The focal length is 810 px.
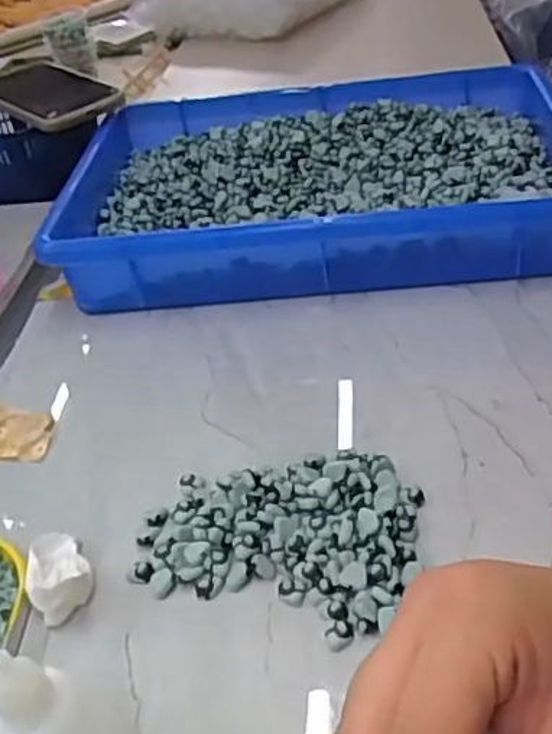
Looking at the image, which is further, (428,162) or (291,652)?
(428,162)

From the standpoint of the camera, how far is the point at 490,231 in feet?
1.633

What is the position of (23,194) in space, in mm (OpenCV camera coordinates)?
(-219, -152, 712)

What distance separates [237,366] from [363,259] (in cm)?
10.8

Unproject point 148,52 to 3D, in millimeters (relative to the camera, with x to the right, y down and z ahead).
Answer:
(-171, -421, 1062)

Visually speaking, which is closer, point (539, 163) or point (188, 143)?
point (539, 163)

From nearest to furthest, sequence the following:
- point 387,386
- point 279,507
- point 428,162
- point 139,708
1. point 139,708
2. point 279,507
3. point 387,386
4. point 428,162

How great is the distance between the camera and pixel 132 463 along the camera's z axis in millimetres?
447

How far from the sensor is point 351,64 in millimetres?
1139

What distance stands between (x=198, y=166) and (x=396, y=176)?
0.157m

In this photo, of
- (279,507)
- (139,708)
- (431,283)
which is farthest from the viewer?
(431,283)

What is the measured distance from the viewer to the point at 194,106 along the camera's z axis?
692 millimetres

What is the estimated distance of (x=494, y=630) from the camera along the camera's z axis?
0.210m

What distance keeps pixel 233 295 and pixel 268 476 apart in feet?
0.563

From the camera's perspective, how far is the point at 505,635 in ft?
0.685

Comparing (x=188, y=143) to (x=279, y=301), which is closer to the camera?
(x=279, y=301)

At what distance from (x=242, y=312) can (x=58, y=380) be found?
0.408ft

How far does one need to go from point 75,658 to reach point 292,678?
9.3cm

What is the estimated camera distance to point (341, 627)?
348 millimetres

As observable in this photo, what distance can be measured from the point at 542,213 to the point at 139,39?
760 mm

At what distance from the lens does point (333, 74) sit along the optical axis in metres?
1.111

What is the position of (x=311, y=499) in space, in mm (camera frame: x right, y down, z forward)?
(17, 62, 394)

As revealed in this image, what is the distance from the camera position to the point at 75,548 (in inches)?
15.60
